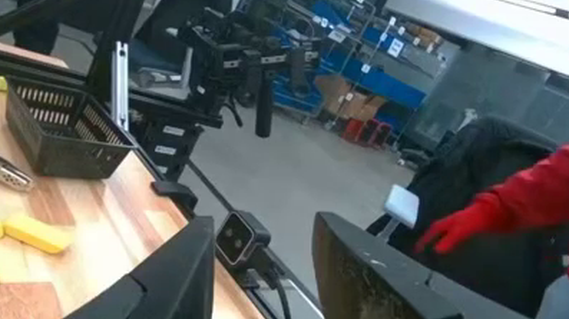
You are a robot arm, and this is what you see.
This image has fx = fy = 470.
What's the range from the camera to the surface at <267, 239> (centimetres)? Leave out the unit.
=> 49
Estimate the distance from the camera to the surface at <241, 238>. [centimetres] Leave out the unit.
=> 48
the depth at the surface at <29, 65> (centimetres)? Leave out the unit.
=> 71
